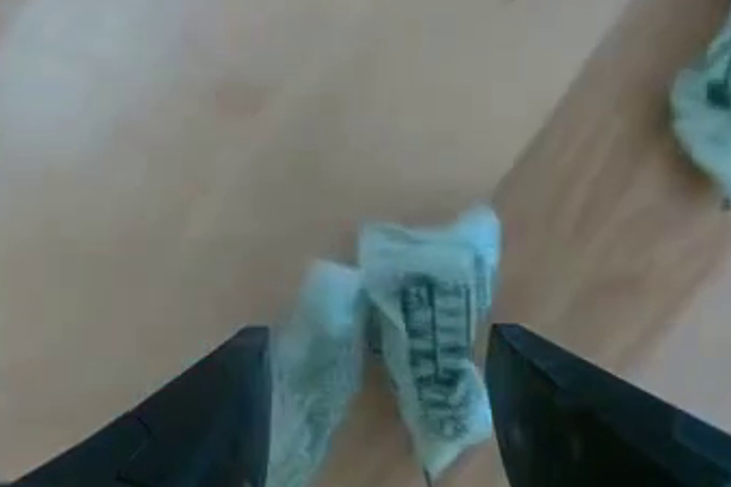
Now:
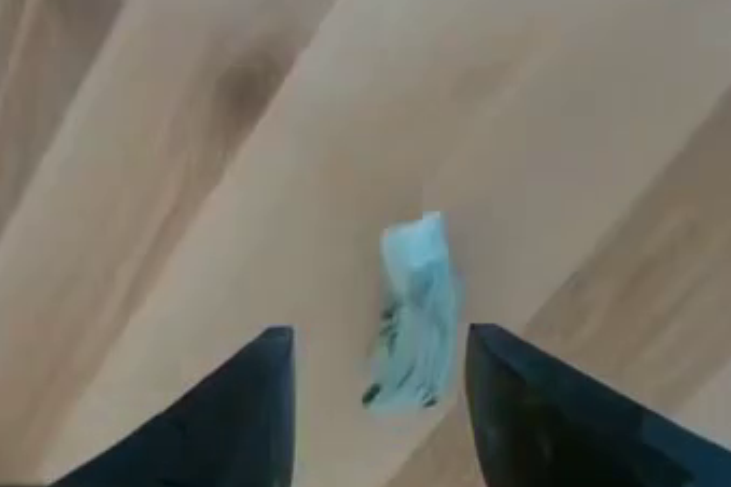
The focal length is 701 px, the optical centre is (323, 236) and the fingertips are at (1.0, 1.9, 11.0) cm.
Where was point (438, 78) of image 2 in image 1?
[185, 91]
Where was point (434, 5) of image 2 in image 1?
out of view
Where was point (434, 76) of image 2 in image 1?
[179, 88]
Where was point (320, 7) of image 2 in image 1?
out of view
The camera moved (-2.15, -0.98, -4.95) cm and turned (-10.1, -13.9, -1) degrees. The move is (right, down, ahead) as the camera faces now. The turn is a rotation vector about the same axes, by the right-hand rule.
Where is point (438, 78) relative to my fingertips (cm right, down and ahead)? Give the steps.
Match in image 1: (185, 91)
Lens distortion: small
With the camera's turn undone = (185, 91) rotated by (10.1, 13.9, 1) degrees = (358, -42)
Disparity in y = -42 - 78 = -120 px
Pixels from centre = -42 - 236 = -278 px
Depth = (focal length * move down - pixels from centre * move ahead) / disparity = (701 * (-0.98) - (-278) * (-4.95)) / (-120) = (-686.98 - 1376.1) / (-120) = -2063.08 / (-120) = 17.2 cm
Right of the camera = (x - centre x) * depth / focal length = (438 - 323) * 17.2 / 701 = 2.8 cm
Down from the camera = (y - centre y) * depth / focal length = (78 - 236) * 17.2 / 701 = -3.9 cm
From the fingertips = (right, down, depth) - fingertips = (2.8, -3.9, 17.2) - (1.0, 1.9, 11.0) = (1.8, -5.8, 6.2) cm
Would the fingertips close on that exact spot? no
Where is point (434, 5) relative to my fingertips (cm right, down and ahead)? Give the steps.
Match in image 1: out of view, so can't triangulate
Depth by eye ~ 16.5 cm
Right of the camera = (x - centre x) * depth / focal length = (434 - 323) * 16.5 / 701 = 2.6 cm
Down from the camera = (y - centre y) * depth / focal length = (5 - 236) * 16.5 / 701 = -5.4 cm
From the fingertips = (right, down, depth) - fingertips = (2.6, -5.4, 16.5) - (1.0, 1.9, 11.0) = (1.6, -7.3, 5.5) cm
Would the fingertips close on that exact spot? no
